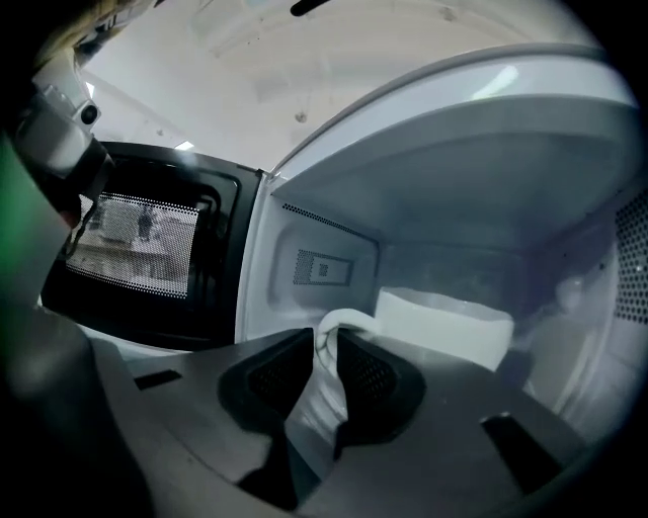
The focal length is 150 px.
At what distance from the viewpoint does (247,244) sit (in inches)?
6.61

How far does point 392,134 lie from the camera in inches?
2.28

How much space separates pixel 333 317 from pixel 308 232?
144 millimetres

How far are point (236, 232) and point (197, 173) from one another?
8.4cm

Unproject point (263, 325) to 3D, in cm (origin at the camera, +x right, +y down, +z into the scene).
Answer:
(-8.1, 9.1, 18.1)

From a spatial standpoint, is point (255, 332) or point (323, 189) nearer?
point (323, 189)

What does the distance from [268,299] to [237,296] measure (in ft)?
0.13

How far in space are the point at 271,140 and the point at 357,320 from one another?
3884mm

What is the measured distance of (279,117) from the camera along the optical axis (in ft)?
8.07

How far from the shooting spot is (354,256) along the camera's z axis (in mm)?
322

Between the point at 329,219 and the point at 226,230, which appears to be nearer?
the point at 226,230

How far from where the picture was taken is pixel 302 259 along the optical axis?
0.23 metres

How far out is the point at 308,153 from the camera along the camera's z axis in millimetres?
109

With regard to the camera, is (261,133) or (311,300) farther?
(261,133)

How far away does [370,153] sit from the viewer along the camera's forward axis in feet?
0.25

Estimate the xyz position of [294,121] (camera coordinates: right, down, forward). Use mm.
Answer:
(-667, -2833, 2585)

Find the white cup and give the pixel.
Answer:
(446,324)

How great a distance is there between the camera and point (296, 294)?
0.738ft
